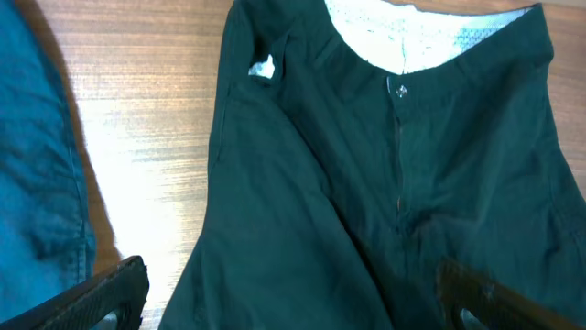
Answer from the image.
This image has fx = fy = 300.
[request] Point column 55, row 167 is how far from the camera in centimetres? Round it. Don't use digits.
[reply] Twenty-six centimetres
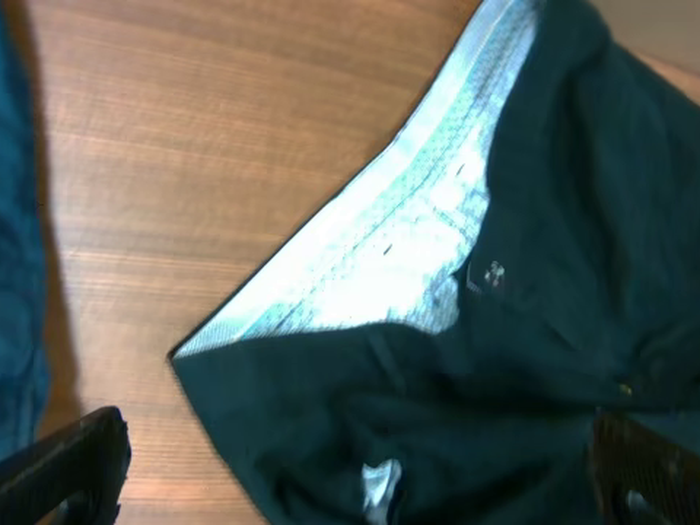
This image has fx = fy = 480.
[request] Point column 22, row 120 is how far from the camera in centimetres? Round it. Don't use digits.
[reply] Twenty-five centimetres
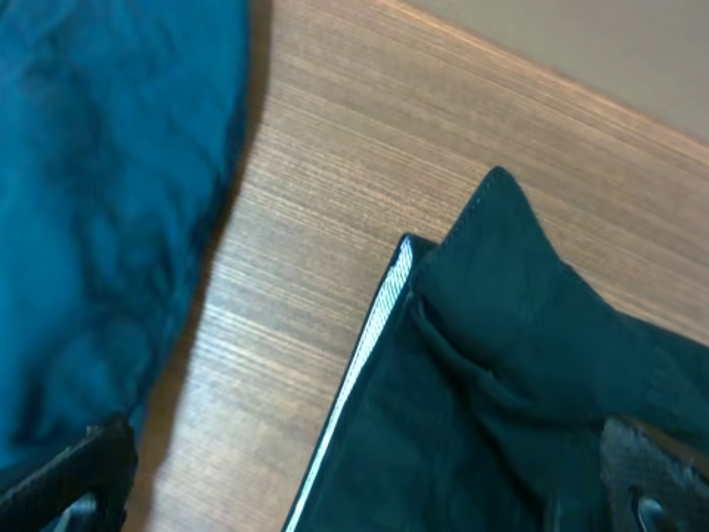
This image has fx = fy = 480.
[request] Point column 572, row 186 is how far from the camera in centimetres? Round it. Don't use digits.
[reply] Twenty-nine centimetres
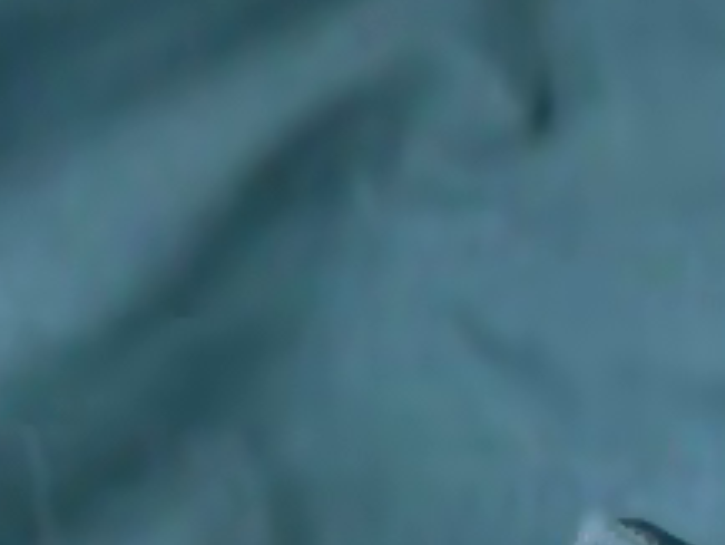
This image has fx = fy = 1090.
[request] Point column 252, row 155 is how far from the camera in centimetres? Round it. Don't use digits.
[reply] Twenty centimetres
